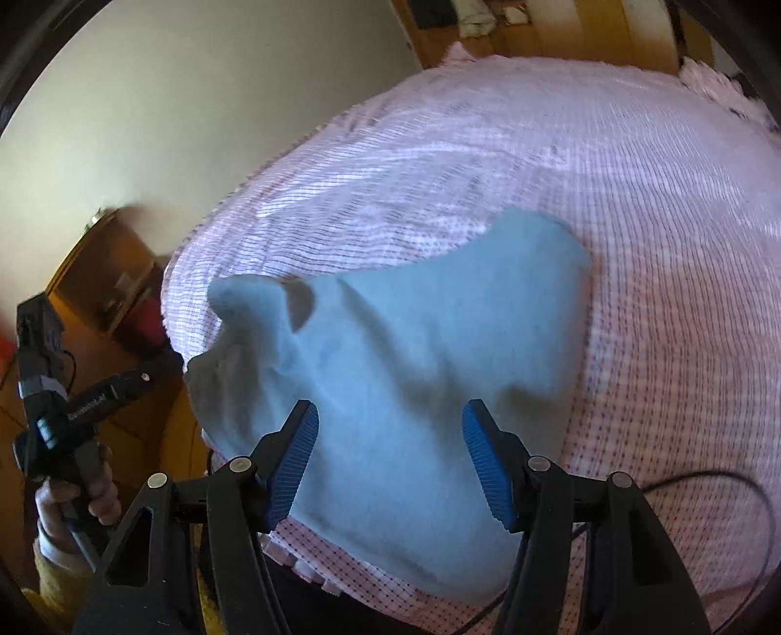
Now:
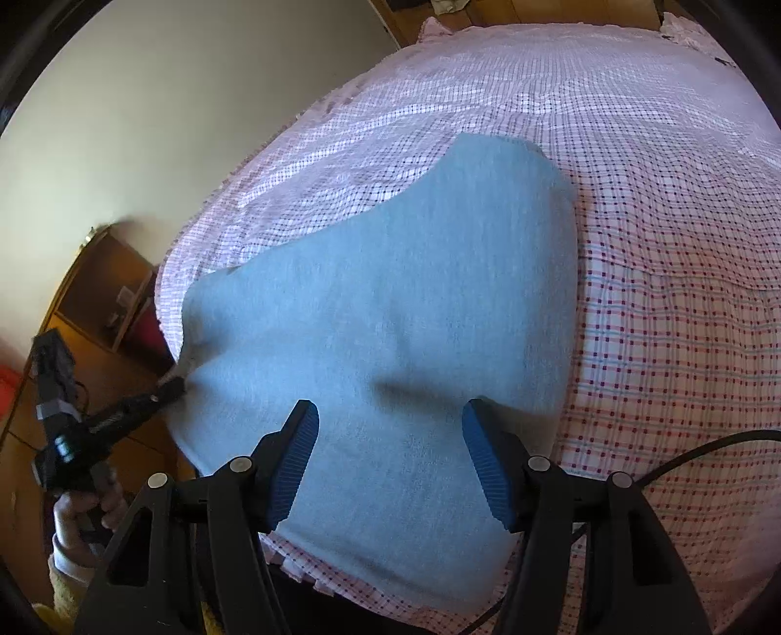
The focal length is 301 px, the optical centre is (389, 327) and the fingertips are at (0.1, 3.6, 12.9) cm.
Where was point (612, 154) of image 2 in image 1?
[622, 226]
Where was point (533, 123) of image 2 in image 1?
[553, 182]
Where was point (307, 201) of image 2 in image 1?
[336, 228]
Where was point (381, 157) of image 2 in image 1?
[411, 195]
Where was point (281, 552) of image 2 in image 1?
[295, 553]
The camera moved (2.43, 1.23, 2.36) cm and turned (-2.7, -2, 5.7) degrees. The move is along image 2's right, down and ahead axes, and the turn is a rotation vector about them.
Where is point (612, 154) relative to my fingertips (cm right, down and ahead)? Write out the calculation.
Match in image 1: (622, 226)
Lens distortion: too large to triangulate
Estimated depth ≈ 13.3 cm
Right of the camera ≈ 14.9 cm
Down from the camera ≈ -11.5 cm
From the fingertips = (right, down, depth) - fingertips = (14.9, -11.5, 13.3) - (0.1, 3.6, 12.9) = (14.8, -15.1, 0.4) cm
Would the fingertips close on that exact spot? no
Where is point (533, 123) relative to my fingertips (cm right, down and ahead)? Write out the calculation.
Match in image 1: (553, 182)
Lens distortion: too large to triangulate
Estimated depth ≈ 18.3 cm
Right of the camera ≈ 11.7 cm
Down from the camera ≈ -16.6 cm
From the fingertips = (right, down, depth) - fingertips = (11.7, -16.6, 18.3) - (0.1, 3.6, 12.9) = (11.6, -20.2, 5.4) cm
Would the fingertips close on that exact spot? no
